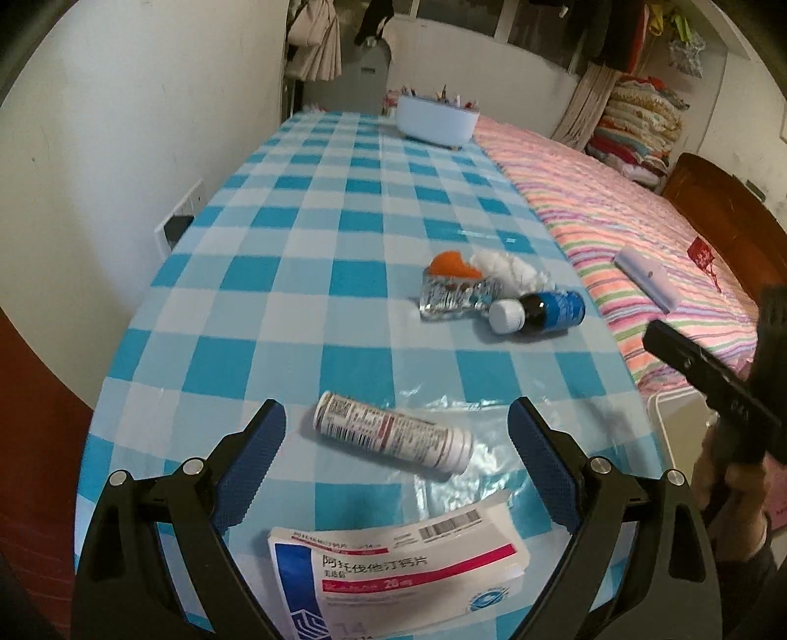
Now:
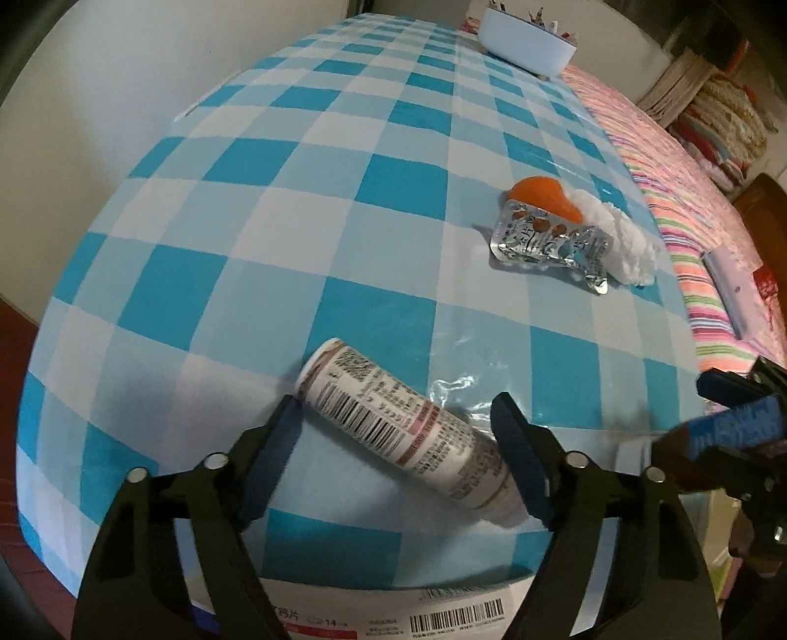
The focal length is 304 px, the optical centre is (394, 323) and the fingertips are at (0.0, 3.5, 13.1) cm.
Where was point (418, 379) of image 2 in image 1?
[389, 394]
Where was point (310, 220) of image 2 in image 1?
[304, 312]
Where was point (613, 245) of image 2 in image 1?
[508, 284]
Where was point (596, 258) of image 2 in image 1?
[497, 297]
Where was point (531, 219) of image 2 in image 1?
[443, 285]
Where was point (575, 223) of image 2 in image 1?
[475, 278]
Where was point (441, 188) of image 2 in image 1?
[383, 276]
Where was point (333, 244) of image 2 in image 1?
[322, 324]
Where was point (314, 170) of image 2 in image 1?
[297, 277]
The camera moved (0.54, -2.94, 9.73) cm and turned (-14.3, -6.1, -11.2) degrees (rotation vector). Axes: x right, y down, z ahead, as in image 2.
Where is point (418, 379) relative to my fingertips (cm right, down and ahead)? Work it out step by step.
In image 1: (389, 394)
Lens distortion: small
Without the rotation = (389, 394) rotated by (14.3, 6.1, 11.2) degrees = (415, 318)
Parallax in y = 318 - 379 = -61 px
Pixels from centre = 318 - 323 = -5 px
Depth = (focal length * move down - pixels from centre * move ahead) / parallax = (304 * (-2.94) - (-5) * 9.73) / (-61) = (-893.76 - (-48.65)) / (-61) = -845.11 / (-61) = 13.9 cm
Right of the camera = (x - centre x) * depth / focal length = (418 - 394) * 13.9 / 304 = 1.1 cm
Down from the camera = (y - centre y) * depth / focal length = (379 - 323) * 13.9 / 304 = 2.6 cm
Offset = (right, down, depth) - fingertips = (1.1, 2.6, 13.9) - (0.0, 3.5, 13.1) = (1.1, -0.9, 0.8) cm
Between the fingers? maybe
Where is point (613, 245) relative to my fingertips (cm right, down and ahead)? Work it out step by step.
In image 1: (508, 284)
Lens distortion: too large to triangulate
Depth ≈ 17.3 cm
Right of the camera ≈ 15.9 cm
Down from the camera ≈ -5.7 cm
Offset = (right, down, depth) - fingertips = (15.9, -5.7, 17.3) - (0.0, 3.5, 13.1) = (15.9, -9.2, 4.2) cm
Between the fingers? no
